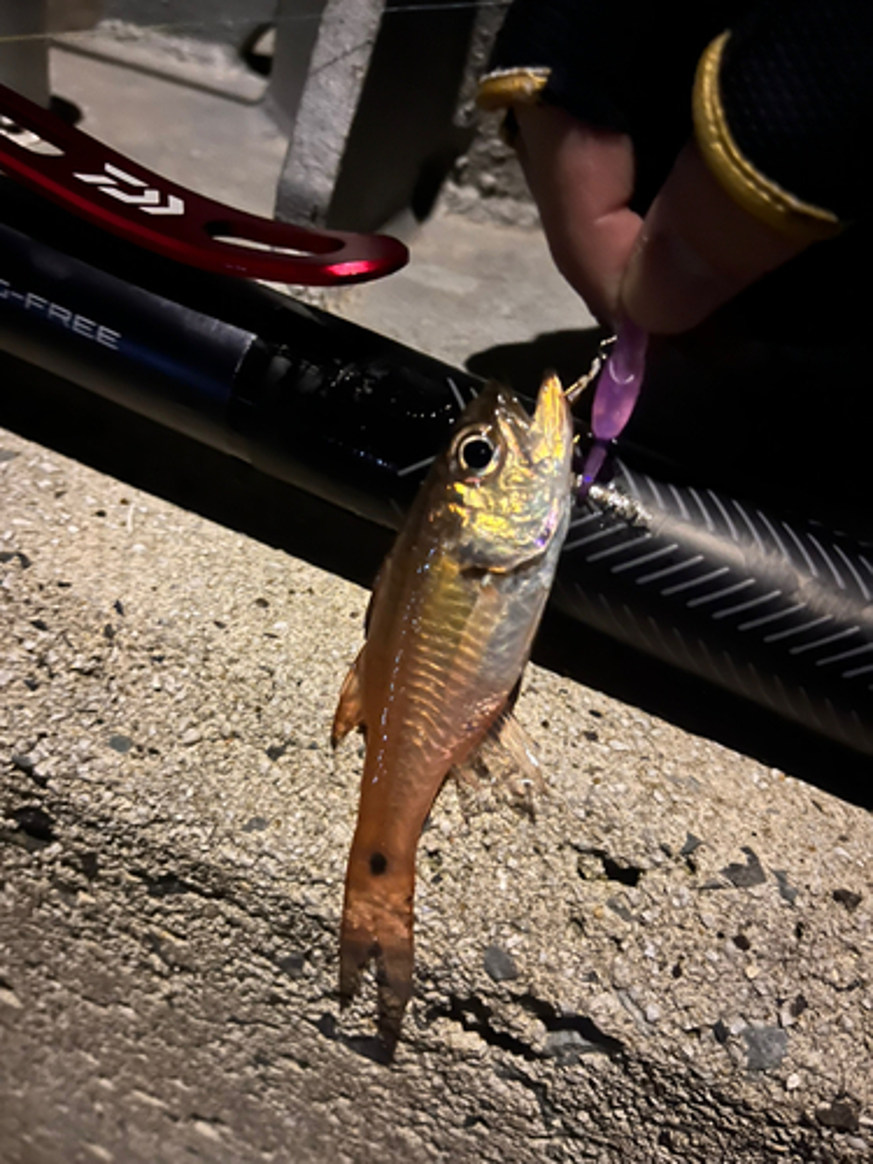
Operator: I'd like the distance from the camera to the purple soft lure at pixel (x=613, y=399). Reply in plain English.
Robot: From the viewpoint of this photo, the purple soft lure at pixel (x=613, y=399) is 169 millimeters away.
Operator: Which is the more faraway one, pixel (x=133, y=501) or pixel (x=562, y=101)? Reply in plain English.
Robot: Of pixel (x=133, y=501) and pixel (x=562, y=101), the one sitting further away is pixel (x=133, y=501).
Operator: Compute the depth of pixel (x=164, y=524) in camera coordinates. Reply in plain English.
Robot: The distance between the lens and pixel (x=164, y=524) is 191 millimeters.
Operator: Work out how far pixel (x=399, y=427) is from the camera's viewpoint. Reply in plain English.
Robot: From where the picture was taken, pixel (x=399, y=427) is about 169 millimeters away.
Operator: Give the 3D distance separating the purple soft lure at pixel (x=613, y=399) and pixel (x=164, y=524). Reply in plain English.
Robot: Measured in 3D, the distance from the purple soft lure at pixel (x=613, y=399) to pixel (x=164, y=524) is 75 millimeters.
